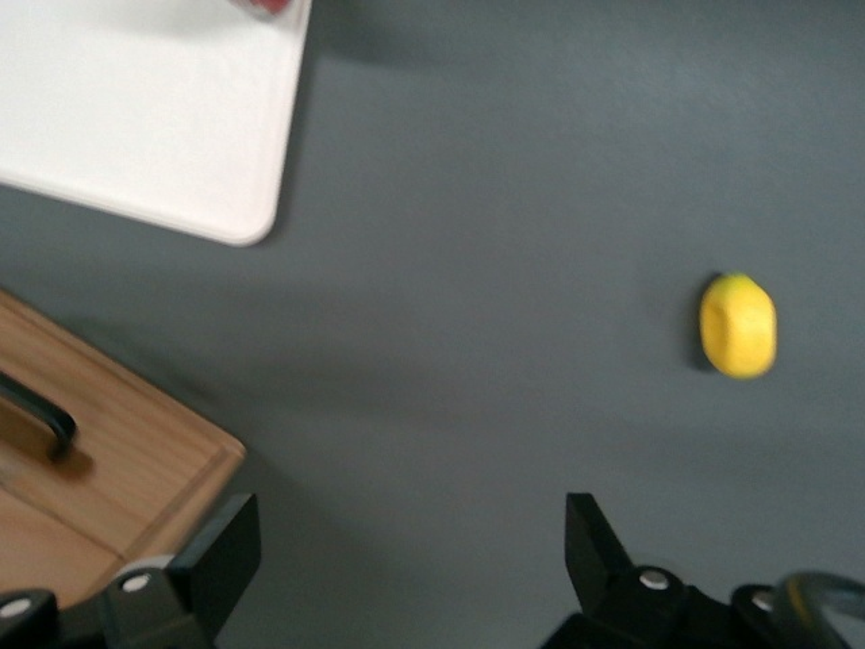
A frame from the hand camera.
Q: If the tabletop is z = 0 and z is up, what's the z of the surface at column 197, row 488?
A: around 83 millimeters
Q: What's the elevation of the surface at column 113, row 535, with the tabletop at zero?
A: around 159 millimeters
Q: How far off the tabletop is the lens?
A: around 438 millimeters
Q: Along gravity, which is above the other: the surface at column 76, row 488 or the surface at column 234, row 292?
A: the surface at column 76, row 488
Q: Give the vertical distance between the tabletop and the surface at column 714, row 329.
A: around 29 millimeters
